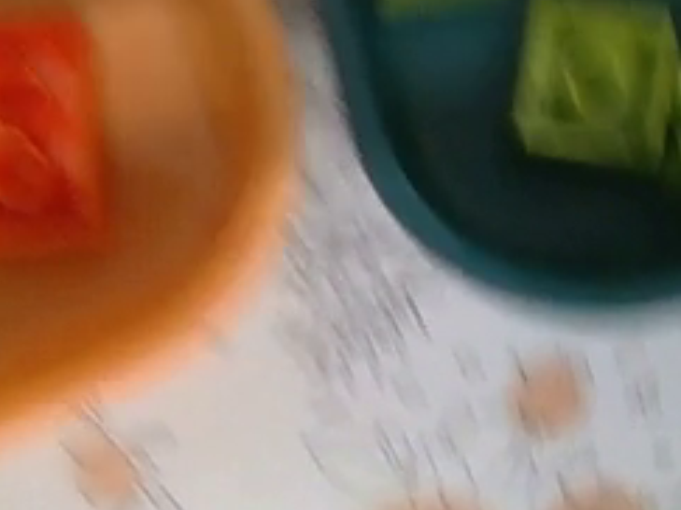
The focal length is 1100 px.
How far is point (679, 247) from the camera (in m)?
0.259
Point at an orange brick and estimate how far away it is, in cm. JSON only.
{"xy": [9, 79], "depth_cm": 22.9}
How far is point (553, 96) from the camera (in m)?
0.246
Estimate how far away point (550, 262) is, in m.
0.257
